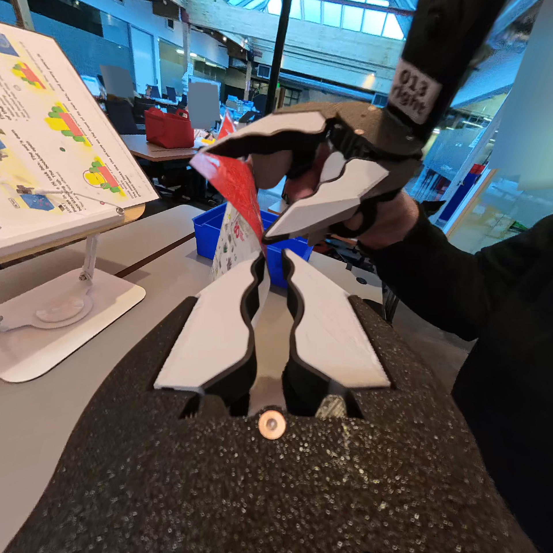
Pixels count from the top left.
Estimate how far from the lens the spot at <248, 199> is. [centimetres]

13.8 cm.

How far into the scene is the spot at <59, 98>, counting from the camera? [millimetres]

Estimated at 363 mm.

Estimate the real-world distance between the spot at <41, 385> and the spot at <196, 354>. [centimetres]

It's about 39.4 cm.

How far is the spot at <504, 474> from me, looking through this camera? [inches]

Roughly 8.5 in from the viewpoint.

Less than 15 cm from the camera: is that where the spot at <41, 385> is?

Nope.

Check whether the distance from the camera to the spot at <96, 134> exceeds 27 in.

Nope.

